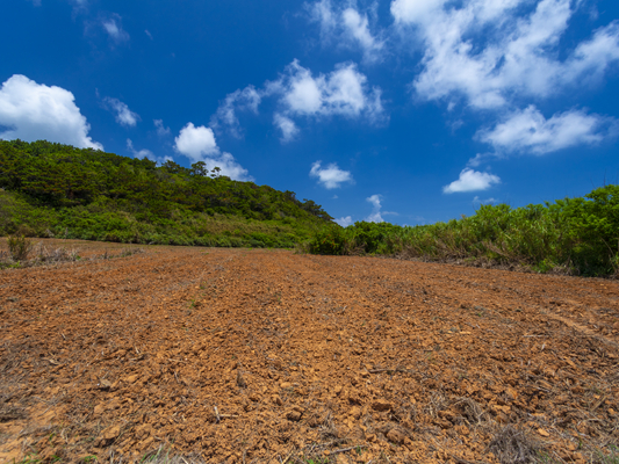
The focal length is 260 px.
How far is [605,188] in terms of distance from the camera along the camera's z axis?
4989 mm

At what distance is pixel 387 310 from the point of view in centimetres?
289

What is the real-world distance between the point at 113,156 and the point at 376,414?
48376 millimetres

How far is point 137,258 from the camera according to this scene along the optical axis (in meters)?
8.06

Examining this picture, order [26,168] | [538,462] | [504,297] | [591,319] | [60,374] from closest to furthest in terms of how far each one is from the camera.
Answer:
[538,462], [60,374], [591,319], [504,297], [26,168]

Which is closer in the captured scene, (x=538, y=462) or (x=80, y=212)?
(x=538, y=462)

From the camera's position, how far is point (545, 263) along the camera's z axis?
229 inches

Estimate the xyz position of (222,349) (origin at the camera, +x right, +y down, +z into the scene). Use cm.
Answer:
(-65, 89, 200)

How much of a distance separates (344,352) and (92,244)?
1670cm

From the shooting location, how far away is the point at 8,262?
557cm

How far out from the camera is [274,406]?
4.55 feet

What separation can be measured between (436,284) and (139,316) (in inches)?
162

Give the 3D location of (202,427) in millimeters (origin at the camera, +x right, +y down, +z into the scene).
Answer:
(-495, 916, 1248)

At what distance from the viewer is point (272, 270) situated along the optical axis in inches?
242

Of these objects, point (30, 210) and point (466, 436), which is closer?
point (466, 436)

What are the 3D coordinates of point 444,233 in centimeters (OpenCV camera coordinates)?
(496, 7, 947)

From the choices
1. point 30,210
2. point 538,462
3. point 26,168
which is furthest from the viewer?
point 26,168

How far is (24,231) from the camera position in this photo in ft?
47.5

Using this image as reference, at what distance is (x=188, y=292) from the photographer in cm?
367

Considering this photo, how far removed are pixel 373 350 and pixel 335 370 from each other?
1.28 feet

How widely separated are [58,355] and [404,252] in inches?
443

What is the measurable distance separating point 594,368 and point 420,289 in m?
2.32

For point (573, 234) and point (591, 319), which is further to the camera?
point (573, 234)
